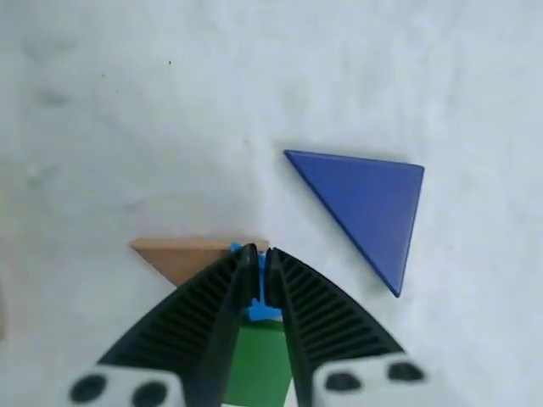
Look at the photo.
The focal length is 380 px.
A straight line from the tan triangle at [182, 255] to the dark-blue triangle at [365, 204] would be 67 millimeters long.
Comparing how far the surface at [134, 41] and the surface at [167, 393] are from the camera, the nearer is the surface at [167, 393].
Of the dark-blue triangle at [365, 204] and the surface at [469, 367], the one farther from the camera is the surface at [469, 367].
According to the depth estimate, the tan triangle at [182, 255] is 137 millimeters from the camera.
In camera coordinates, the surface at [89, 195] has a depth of 135 millimeters.
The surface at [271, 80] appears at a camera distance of 127 millimeters.
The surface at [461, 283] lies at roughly 143 millimeters from the camera.
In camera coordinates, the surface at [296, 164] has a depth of 127 millimeters.
